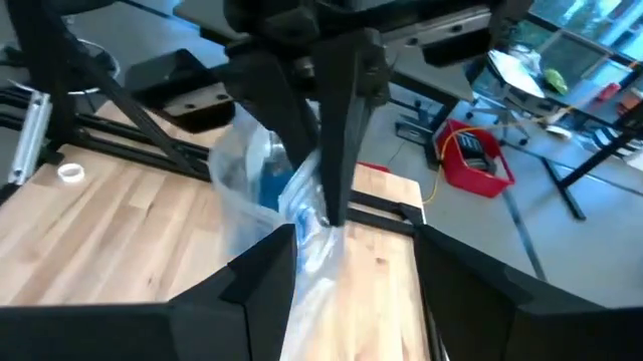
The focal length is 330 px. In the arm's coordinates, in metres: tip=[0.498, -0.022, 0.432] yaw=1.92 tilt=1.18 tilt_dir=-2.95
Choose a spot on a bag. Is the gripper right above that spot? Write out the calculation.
Bag: pixel (310, 228)
Going straight down, the gripper lands: below the image
Offset right in the image ≈ -0.009 m
Offset up in the image ≈ 0.019 m
Image right, in the arm's axes = (cos(yaw), sin(yaw)) = (cos(1.92), sin(1.92)) = (-0.342, 0.940)
Image up, in the arm's axes = (-sin(yaw), cos(yaw)) = (-0.940, -0.342)
Move = offset right × image right + offset up × image up = -0.009 × (-0.342, 0.940) + 0.019 × (-0.940, -0.342) = (-0.015, -0.015) m
Goal = tip + move = (0.498, -0.022) + (-0.015, -0.015) = (0.483, -0.037) m
Distance to move = √((-0.015)² + (-0.015)²) = 0.021 m
Lined up (within 0.02 m)? 0.021 ≥ 0.02, so no
